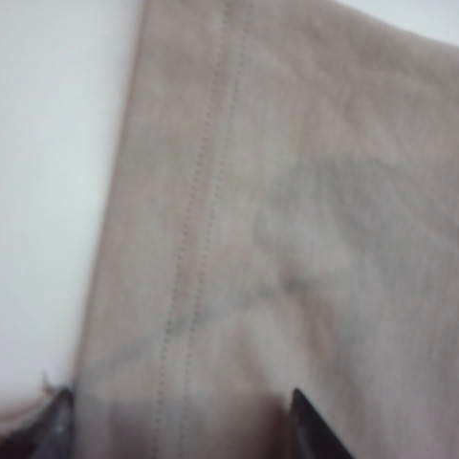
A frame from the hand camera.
(1) Is the cloth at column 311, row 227 leftwards compared to the claw? Return a boolean.
Solution: False
(2) on the wrist cam picture how far up or down is the cloth from where the fingers aim
Answer in a sentence.
Solution: The TCP, moving up or down in the tool frame to center on the cloth, needs to go 1.9 cm up.
(3) Compute the distance along the gripper's forward axis from the finger tips to the cloth. Answer in a sentence.
Solution: The cloth lies ahead of the gripper tips, along the gripper axis, by 4.6 cm.
